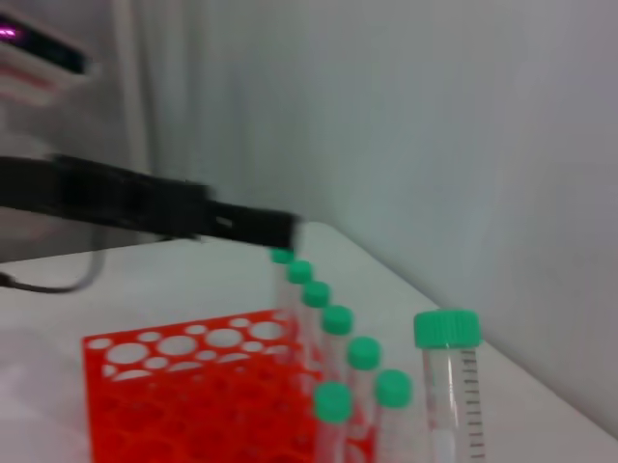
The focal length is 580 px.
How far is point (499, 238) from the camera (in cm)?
52.5
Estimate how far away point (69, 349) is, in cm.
47.8
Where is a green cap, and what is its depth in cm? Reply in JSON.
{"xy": [331, 395], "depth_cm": 29.5}
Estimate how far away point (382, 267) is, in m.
0.663
